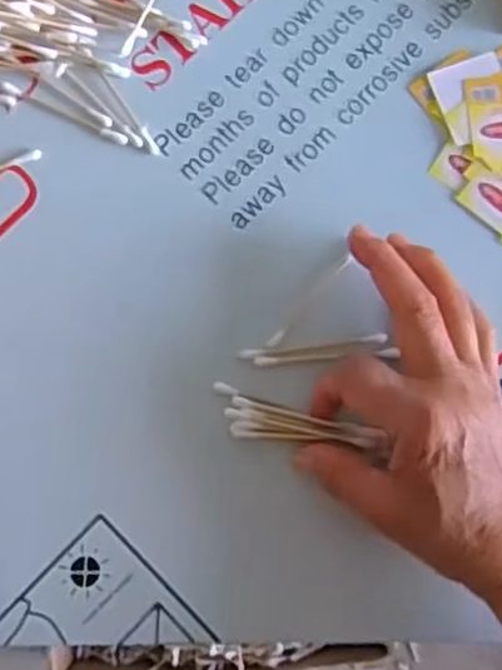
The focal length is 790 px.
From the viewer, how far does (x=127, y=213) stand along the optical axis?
41.0cm

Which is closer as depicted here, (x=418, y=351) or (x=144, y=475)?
(x=418, y=351)

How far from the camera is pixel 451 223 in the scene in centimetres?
40.3

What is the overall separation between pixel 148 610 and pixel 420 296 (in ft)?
0.648

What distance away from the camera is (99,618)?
39.3 centimetres

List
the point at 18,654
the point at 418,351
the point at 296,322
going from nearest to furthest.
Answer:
the point at 418,351, the point at 296,322, the point at 18,654

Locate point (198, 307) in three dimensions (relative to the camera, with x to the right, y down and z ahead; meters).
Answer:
(-0.027, -0.015, 0.410)

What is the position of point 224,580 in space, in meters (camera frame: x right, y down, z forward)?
(-0.013, 0.121, 0.412)

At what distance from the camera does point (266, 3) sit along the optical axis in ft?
1.345

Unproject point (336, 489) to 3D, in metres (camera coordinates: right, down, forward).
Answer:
(0.039, 0.069, 0.371)

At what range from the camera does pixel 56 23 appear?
0.397m

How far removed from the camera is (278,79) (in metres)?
0.408

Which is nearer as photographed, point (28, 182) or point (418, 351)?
point (418, 351)

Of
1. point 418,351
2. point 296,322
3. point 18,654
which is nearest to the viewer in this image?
point 418,351

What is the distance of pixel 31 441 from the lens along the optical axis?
0.413 meters

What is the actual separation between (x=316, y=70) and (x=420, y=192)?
8.6 cm

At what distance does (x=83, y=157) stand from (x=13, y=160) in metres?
0.036

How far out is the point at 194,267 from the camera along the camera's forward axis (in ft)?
1.342

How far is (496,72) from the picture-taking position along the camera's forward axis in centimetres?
40.4

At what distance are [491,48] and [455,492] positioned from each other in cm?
23.4

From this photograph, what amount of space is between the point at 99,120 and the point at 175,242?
0.075 m

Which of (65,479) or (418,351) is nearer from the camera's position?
(418,351)

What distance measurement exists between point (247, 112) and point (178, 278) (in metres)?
0.096
